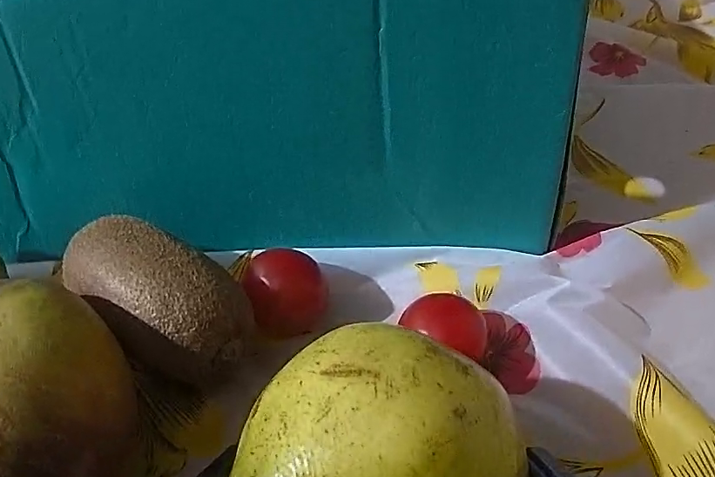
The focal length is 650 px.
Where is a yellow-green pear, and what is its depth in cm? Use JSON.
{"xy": [385, 450], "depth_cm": 10.3}
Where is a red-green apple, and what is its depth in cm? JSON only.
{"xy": [10, 389], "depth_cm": 12.5}
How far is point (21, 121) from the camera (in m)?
0.170
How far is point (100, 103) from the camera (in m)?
0.166
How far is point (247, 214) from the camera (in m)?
0.199
